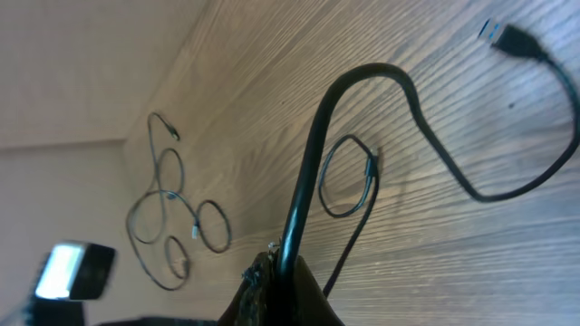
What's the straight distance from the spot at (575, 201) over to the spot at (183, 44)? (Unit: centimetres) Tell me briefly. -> Approximately 58.8 cm.
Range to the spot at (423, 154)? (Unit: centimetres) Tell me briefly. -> 28.8 cm or so.
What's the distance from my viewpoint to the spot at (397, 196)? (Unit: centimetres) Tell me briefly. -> Roughly 31.5 cm from the viewpoint.
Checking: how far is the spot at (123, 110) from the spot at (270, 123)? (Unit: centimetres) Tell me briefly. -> About 46.2 cm apart.
